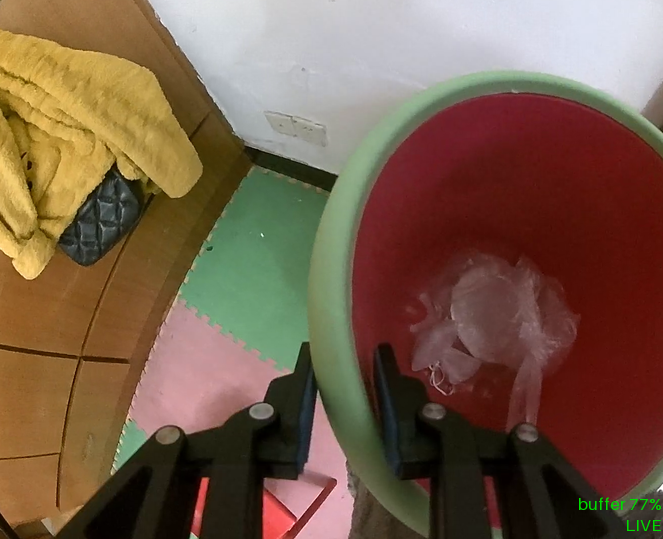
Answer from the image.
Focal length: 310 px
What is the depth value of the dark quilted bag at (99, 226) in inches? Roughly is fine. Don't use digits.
twenty inches
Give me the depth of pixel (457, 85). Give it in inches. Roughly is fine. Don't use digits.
five inches
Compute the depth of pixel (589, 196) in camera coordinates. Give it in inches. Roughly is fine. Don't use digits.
six inches
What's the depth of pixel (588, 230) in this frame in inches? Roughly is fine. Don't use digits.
six inches
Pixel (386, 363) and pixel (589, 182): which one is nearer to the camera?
pixel (386, 363)
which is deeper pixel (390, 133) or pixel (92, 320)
pixel (92, 320)
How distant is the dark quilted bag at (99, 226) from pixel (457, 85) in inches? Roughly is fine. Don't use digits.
twenty-six inches
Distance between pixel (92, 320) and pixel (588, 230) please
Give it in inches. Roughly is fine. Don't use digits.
thirty-seven inches
